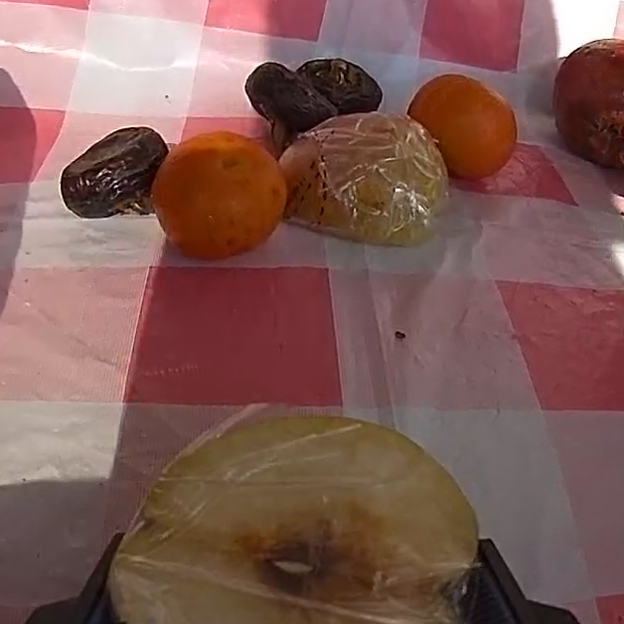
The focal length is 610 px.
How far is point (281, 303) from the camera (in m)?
0.179
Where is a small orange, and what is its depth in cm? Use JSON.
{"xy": [218, 195], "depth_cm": 17.1}
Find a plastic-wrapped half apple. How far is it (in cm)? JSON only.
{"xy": [295, 562], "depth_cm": 9.7}
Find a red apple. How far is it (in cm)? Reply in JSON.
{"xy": [615, 100], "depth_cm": 22.8}
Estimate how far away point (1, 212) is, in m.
0.201
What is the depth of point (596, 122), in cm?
24.0
